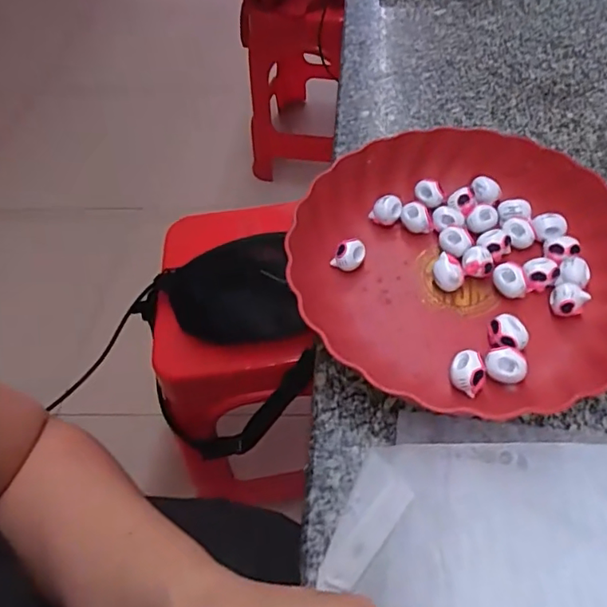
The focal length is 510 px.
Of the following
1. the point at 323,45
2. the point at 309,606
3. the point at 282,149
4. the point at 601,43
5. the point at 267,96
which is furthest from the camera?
the point at 267,96

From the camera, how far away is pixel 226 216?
834 millimetres

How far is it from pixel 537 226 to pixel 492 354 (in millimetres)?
129

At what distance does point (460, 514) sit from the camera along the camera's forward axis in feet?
0.959

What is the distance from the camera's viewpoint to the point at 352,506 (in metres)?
0.300

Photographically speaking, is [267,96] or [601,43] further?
[267,96]

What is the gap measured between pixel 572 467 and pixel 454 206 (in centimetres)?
20.5

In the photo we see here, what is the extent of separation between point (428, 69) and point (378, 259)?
299 millimetres

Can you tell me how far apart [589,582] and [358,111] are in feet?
1.443

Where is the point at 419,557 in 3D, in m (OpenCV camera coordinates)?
(0.062, 0.131, 0.284)

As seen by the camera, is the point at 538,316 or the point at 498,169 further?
the point at 498,169

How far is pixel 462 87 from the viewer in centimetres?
53.2

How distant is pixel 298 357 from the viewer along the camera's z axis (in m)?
0.658

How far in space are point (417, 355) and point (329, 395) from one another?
0.065m

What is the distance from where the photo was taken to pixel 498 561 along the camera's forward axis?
0.280 m

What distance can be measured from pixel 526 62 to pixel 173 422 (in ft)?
2.121

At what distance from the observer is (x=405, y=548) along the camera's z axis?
0.940 feet

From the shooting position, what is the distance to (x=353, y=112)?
522 mm

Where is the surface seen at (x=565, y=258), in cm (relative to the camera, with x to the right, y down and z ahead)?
(19.4, -3.3, 36.1)

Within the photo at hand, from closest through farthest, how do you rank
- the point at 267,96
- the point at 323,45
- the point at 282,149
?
the point at 323,45 < the point at 282,149 < the point at 267,96

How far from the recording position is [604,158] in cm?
44.6

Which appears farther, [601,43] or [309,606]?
[601,43]

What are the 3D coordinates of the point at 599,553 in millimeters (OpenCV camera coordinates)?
(157, 131, 276)
